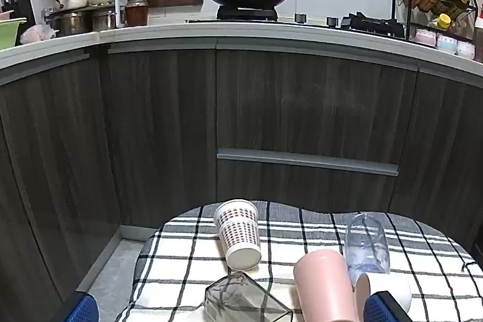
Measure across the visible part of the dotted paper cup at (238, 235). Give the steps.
Actual size ≈ 5.8 cm
Edge pixels: (219, 237), (258, 233)
Size in pixels = √((258 - 219)² + (237 - 233)²) = 39 px
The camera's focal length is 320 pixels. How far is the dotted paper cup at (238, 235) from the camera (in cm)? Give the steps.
Depth = focal length × actual size / size in pixels = 320 × 5.8 / 39 = 47.6 cm
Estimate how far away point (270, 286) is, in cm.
44.1
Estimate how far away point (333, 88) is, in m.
0.845
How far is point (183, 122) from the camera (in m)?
0.973
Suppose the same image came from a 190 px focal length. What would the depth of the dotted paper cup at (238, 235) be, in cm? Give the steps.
Depth = focal length × actual size / size in pixels = 190 × 5.8 / 39 = 28.3 cm
